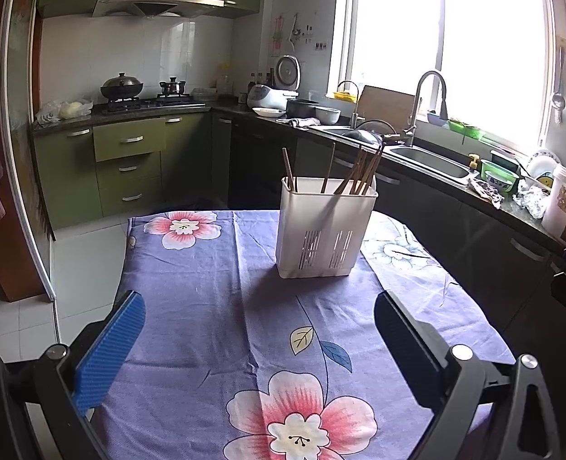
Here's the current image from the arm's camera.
At which pixel can you see the purple floral cloth, and how far away, in m? Not visible? Then just say "null". (216,328), 0.36 metres
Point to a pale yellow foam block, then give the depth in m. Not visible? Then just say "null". null
Let me know the depth of the stove. Roughly is fine. Answer in a sentence. Not visible? Then just say "null". The stove sits 1.73 metres from the camera.
Tell me how far it is between the spot at (263,0) and the spot at (100,393). Roughly is fine. Answer in a sentence. The distance separating the spot at (263,0) and the spot at (100,393) is roughly 2.63 metres.
What's the distance from my viewpoint to the white slotted utensil holder? Roughly is fine. Answer in a sentence. Not visible? Then just say "null". The camera is separated from the white slotted utensil holder by 0.43 metres.
